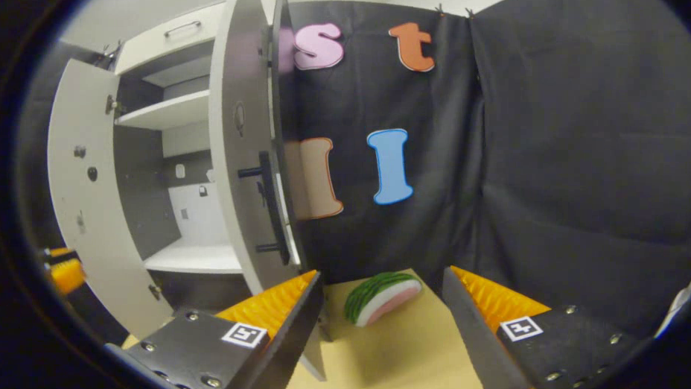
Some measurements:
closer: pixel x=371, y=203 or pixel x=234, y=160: Pixel x=234, y=160
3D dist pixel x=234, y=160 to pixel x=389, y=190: 0.72 m
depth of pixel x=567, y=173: 0.52 m
